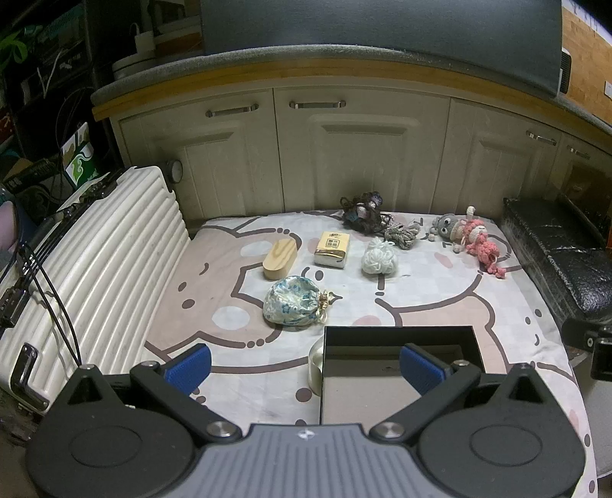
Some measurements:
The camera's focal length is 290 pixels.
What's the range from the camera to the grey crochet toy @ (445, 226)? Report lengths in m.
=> 0.541 m
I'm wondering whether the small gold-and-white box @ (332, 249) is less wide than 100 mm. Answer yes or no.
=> Yes
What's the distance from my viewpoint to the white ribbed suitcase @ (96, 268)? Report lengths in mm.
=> 330 mm
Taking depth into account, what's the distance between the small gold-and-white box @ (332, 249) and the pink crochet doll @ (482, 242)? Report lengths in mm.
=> 296 mm
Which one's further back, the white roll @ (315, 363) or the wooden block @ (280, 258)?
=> The wooden block
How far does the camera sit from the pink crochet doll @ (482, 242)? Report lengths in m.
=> 0.474 m
